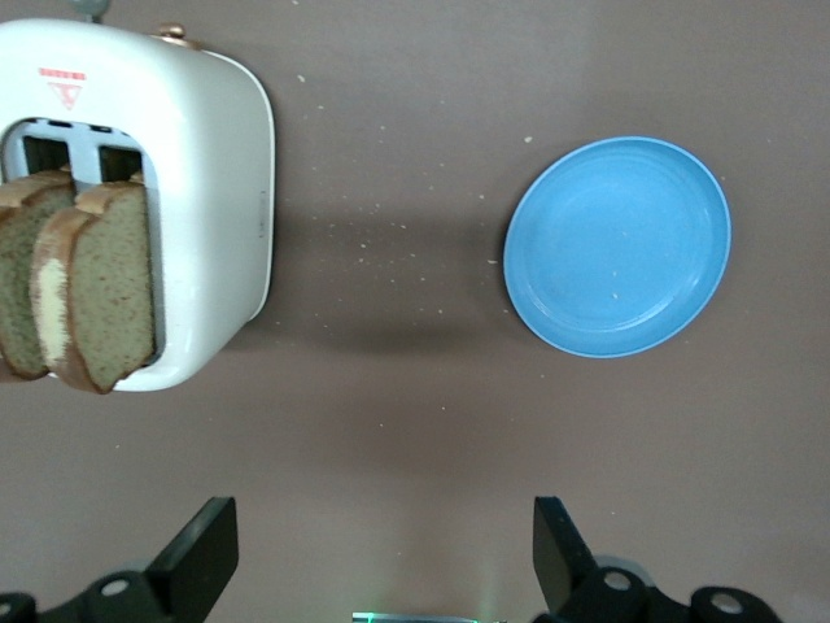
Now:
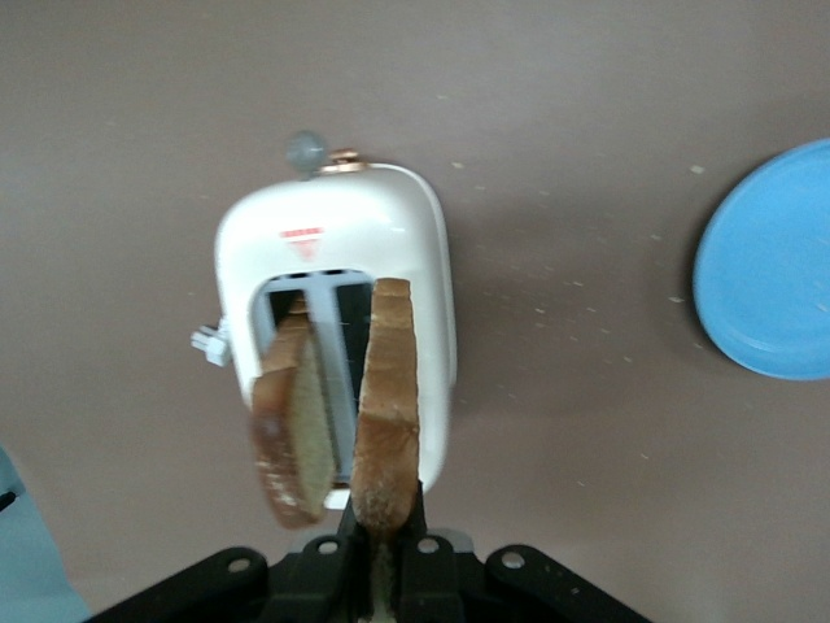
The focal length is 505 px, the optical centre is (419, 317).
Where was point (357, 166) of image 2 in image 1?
[184, 44]
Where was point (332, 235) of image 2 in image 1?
[94, 86]
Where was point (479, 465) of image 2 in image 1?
[286, 390]
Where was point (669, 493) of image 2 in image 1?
[461, 447]
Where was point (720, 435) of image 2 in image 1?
[513, 399]
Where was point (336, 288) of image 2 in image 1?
[99, 148]
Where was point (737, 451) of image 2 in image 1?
[526, 416]
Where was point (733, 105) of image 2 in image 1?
[568, 85]
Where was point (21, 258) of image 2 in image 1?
out of view
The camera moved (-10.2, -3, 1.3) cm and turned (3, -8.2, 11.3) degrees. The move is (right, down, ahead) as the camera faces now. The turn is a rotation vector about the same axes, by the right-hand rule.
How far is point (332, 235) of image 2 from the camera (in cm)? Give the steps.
In image 1: (94, 86)
Lens distortion: small
Without the rotation = (94, 86) rotated by (-3, 8.2, -11.3) degrees = (161, 188)
Shift in x = 161 − 332 = -171 px
Pixels from centre = 161 − 419 = -258 px
Depth = (focal length × move right − pixels from centre × move ahead) / shift = (505 × (-10.2) − (-258) × 1.3) / (-171) = (-5151 − (-335.4)) / (-171) = -4815.6 / (-171) = 28.2 cm
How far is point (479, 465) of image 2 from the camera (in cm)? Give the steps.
In image 1: (286, 390)
Lens distortion: small
Without the rotation = (286, 390) rotated by (-3, 8.2, -11.3) degrees = (379, 432)
Shift in x = 379 − 479 = -100 px
Pixels from centre = 379 − 419 = -40 px
Depth = (focal length × move right − pixels from centre × move ahead) / shift = (505 × (-10.2) − (-40) × 1.3) / (-100) = (-5151 − (-52)) / (-100) = -5099 / (-100) = 51.0 cm
